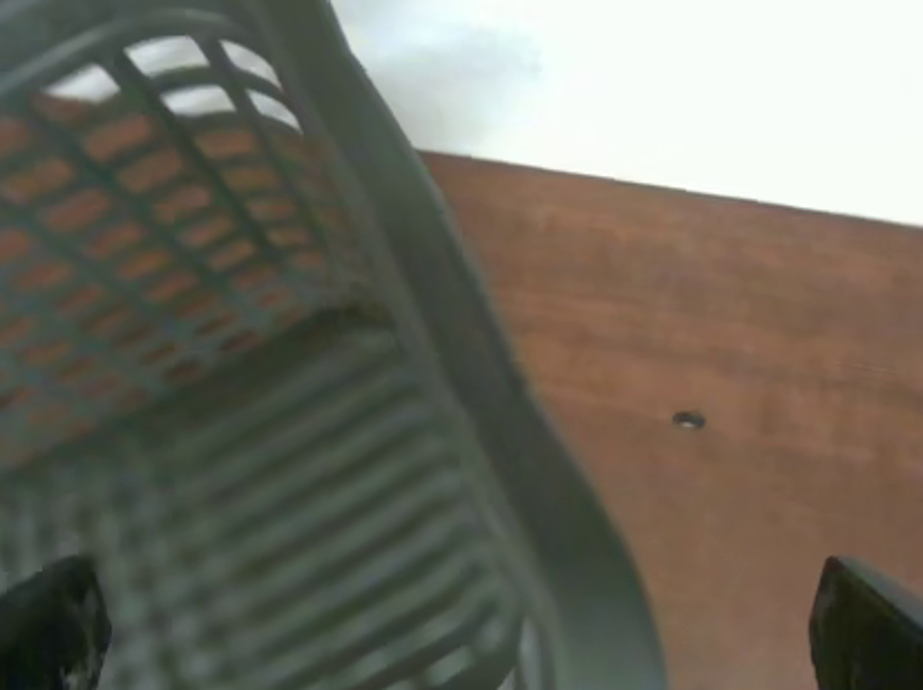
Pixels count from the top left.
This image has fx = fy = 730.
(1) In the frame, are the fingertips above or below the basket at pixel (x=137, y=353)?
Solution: Below.
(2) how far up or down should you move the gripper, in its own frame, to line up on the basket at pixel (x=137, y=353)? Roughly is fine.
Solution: Down: 0.11 meters.
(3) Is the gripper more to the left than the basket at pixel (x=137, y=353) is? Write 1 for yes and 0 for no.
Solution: 0
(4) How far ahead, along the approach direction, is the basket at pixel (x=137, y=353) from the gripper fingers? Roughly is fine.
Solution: 0.29 meters.
